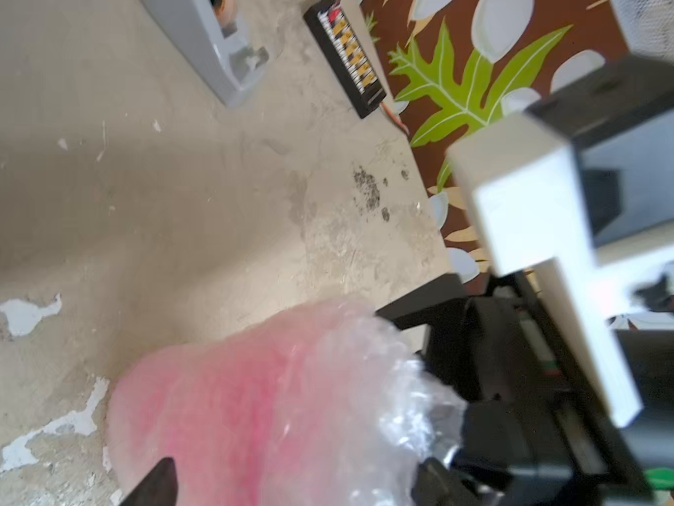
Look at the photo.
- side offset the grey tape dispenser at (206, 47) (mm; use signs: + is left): 80
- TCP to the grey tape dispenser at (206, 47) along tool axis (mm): 285
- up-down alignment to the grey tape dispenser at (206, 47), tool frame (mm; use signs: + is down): -133
